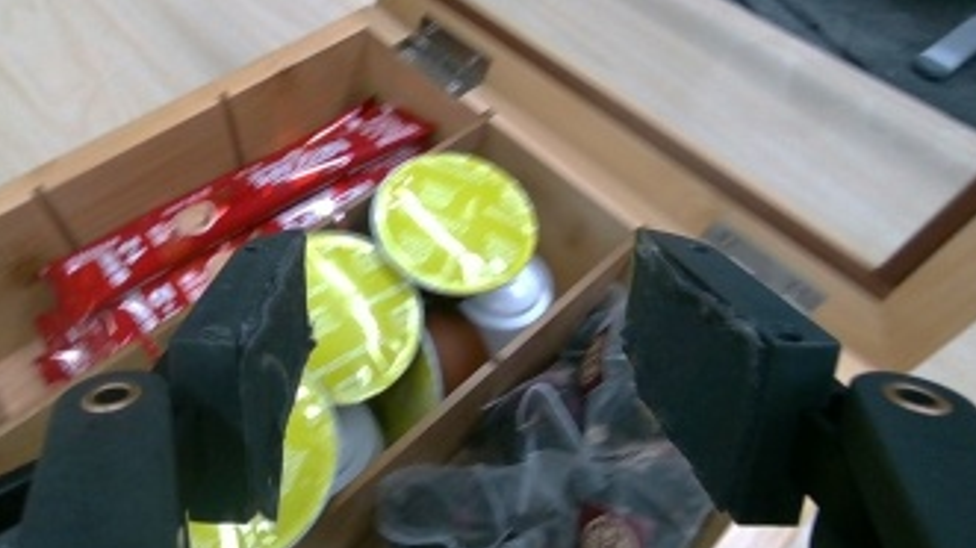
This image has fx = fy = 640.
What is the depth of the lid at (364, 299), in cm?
19.7
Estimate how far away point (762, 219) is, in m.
0.195
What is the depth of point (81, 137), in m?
0.322
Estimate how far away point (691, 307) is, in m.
0.082
